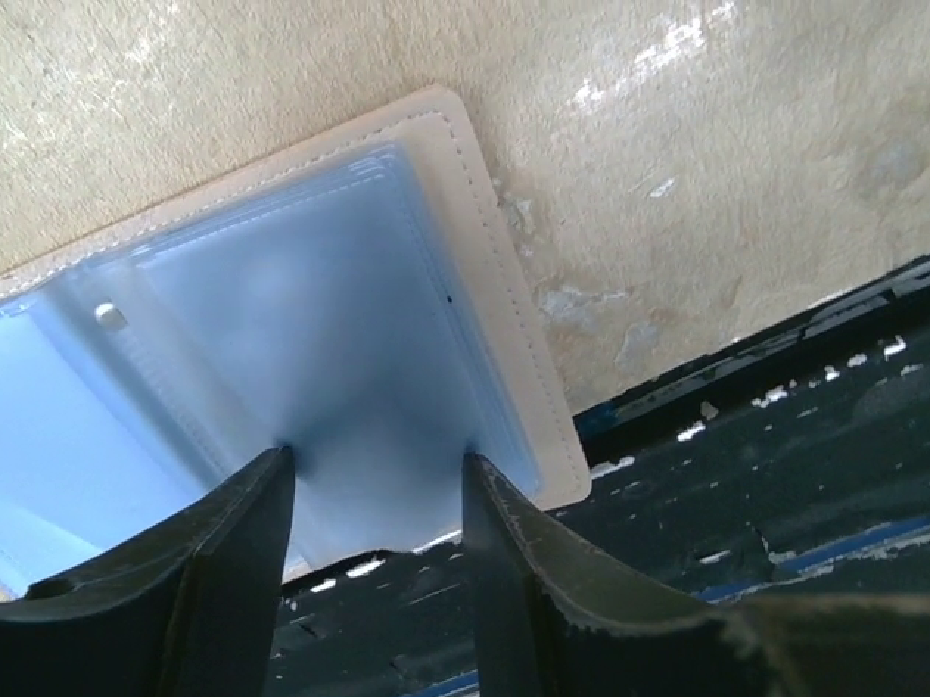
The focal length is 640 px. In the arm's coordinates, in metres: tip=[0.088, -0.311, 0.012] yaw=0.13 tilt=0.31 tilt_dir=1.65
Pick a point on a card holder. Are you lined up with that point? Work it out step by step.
Card holder: at (218, 339)
Going straight down, the gripper lands at: (376, 459)
Error right in the picture ≈ -0.032 m
Error up in the picture ≈ 0.032 m
Picture right, in the arm's axes = (cos(yaw), sin(yaw)) = (cos(0.13), sin(0.13)) = (0.992, 0.130)
Picture up, in the arm's axes = (-sin(yaw), cos(yaw)) = (-0.130, 0.992)
Move = error right × picture right + error up × picture up = -0.032 × (0.992, 0.130) + 0.032 × (-0.130, 0.992) = (-0.036, 0.028) m
Goal = tip + move = (0.088, -0.311) + (-0.036, 0.028) = (0.052, -0.283) m
Length of the move = √((-0.036)² + 0.028²) = 0.046 m
Lined up (within 0.02 m)? 0.046 ≥ 0.02, so no
